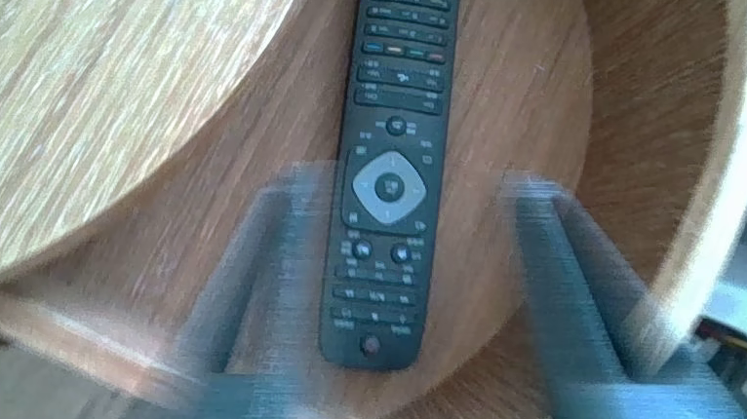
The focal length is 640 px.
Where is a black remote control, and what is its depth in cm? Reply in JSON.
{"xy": [392, 143], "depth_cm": 30.3}
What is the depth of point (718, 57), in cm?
23.7
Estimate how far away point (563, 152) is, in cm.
31.5
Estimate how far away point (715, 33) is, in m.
0.241
